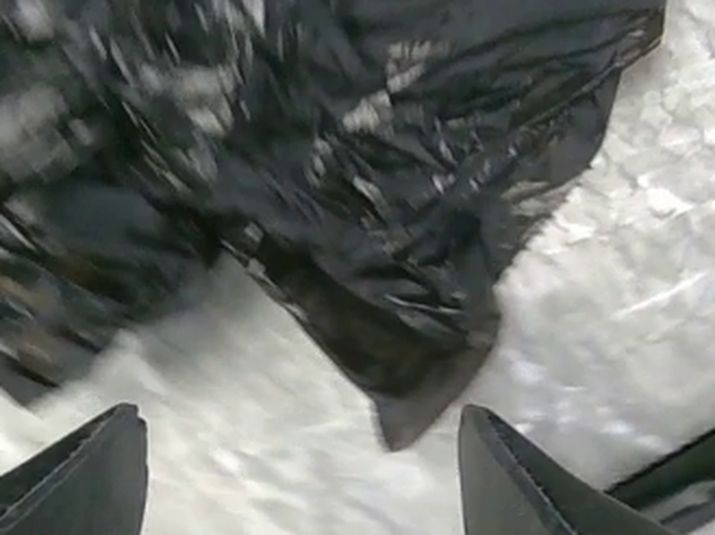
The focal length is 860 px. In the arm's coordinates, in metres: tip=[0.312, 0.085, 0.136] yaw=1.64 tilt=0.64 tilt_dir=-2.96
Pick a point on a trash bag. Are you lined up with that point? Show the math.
Trash bag: pixel (320, 44)
Where the gripper would land if lowered vertically: (339, 322)
Gap right in the image ≈ -0.002 m
Gap up in the image ≈ 0.069 m
Image right, in the arm's axes = (cos(yaw), sin(yaw)) = (cos(1.64), sin(1.64)) = (-0.069, 0.998)
Image up, in the arm's axes = (-sin(yaw), cos(yaw)) = (-0.998, -0.069)
Move = gap right * image right + gap up * image up = -0.002 * (-0.069, 0.998) + 0.069 * (-0.998, -0.069) = (-0.069, -0.007) m
Target = tip + move = (0.312, 0.085) + (-0.069, -0.007) = (0.243, 0.078) m
Length of the move = sqrt((-0.069)^2 + (-0.007)^2) = 0.069 m
Lined up (within 0.02 m)? 0.069 >= 0.02, so no
